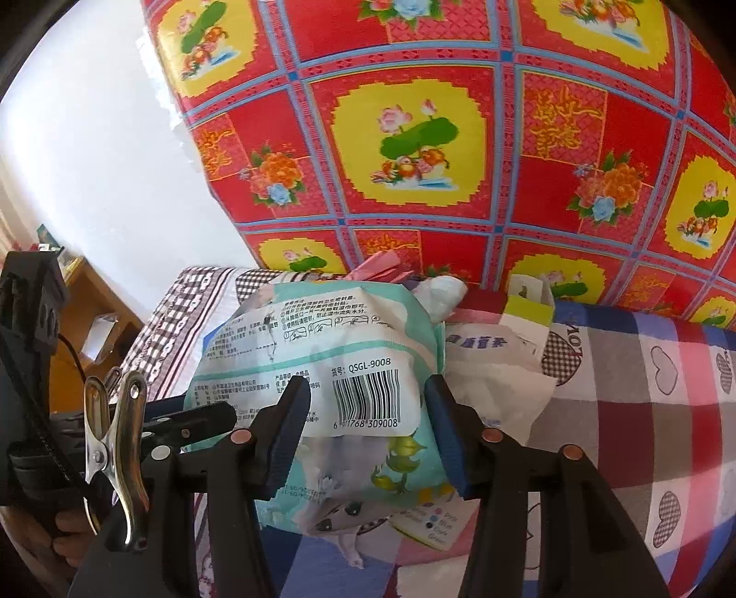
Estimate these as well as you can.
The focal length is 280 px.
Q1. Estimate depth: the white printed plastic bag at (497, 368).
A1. 14.9 cm

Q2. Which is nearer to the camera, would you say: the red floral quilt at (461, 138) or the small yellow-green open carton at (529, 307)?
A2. The red floral quilt

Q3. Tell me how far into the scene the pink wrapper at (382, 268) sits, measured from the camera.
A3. 24.4 cm

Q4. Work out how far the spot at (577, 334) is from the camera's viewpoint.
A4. 22.8 cm

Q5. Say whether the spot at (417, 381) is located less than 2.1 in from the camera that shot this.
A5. No

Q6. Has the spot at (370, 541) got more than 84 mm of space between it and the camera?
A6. Yes

